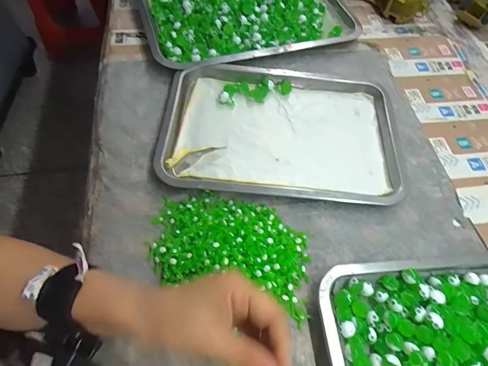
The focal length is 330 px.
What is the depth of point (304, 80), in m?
0.434
